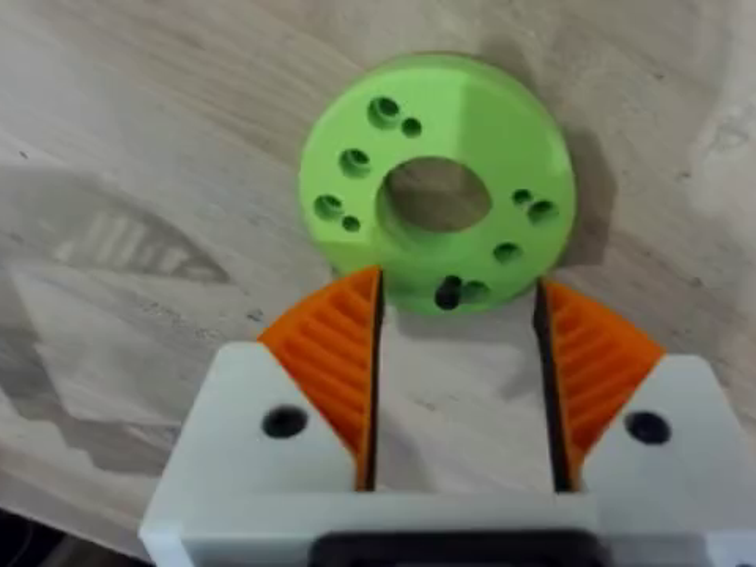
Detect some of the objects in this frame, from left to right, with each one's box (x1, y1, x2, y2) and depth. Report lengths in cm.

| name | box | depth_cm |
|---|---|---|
| green ring | [299, 55, 576, 313] | 15.9 |
| black plastic object | [435, 276, 463, 310] | 18.4 |

